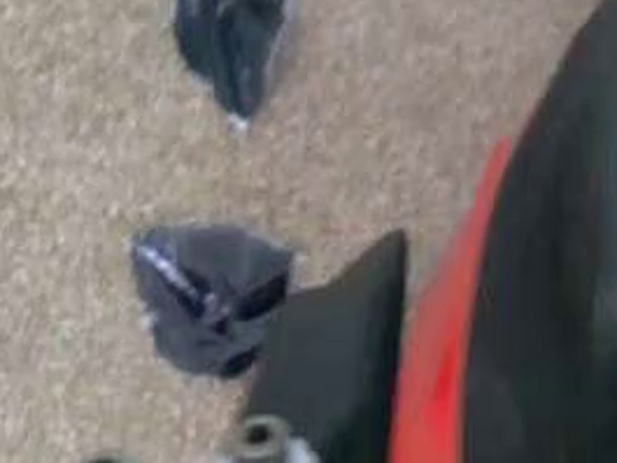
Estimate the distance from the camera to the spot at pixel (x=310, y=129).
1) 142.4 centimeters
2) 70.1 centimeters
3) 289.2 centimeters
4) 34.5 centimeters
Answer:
4
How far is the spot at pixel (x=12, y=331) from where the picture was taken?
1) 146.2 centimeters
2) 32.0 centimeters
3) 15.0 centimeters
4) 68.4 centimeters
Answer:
2
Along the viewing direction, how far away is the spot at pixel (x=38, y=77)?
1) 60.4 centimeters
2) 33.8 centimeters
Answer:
2
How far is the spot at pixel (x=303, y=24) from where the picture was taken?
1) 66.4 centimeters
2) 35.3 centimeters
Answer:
2
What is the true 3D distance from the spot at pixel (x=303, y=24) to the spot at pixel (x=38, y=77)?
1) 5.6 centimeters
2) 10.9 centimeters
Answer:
2
